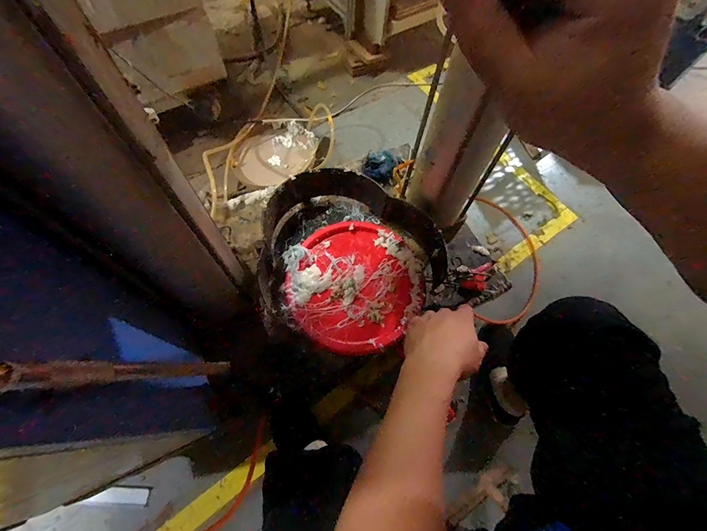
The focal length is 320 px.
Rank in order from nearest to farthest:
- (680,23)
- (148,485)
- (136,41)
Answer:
(148,485), (136,41), (680,23)

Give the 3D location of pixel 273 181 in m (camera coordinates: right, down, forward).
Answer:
(-0.267, -0.279, 1.051)

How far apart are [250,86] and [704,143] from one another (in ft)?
4.512

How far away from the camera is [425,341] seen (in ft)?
1.182

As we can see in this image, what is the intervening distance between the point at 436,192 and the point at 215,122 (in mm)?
934

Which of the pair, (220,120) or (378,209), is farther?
(220,120)

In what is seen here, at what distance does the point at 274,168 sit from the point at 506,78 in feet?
3.259

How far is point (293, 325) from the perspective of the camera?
0.671m

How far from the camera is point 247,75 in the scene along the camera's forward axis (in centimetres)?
133.6

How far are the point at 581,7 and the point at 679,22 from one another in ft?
5.210

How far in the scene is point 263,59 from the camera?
4.367 ft

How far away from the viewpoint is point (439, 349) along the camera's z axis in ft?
1.157

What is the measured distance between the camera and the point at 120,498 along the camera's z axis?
2.220ft

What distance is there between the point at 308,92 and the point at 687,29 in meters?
1.346

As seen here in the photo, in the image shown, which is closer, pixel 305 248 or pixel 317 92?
pixel 305 248

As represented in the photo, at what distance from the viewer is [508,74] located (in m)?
0.167

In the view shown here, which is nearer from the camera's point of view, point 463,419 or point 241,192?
point 463,419

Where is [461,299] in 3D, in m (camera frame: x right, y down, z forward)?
(0.249, 0.079, 0.729)

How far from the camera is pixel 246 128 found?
110.9cm

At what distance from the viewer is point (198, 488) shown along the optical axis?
72.7 centimetres

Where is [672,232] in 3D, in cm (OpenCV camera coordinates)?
(22.9, -2.4, 22.6)

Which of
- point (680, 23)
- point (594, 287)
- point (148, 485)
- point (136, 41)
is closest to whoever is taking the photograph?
point (148, 485)

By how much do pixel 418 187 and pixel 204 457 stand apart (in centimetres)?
75.5
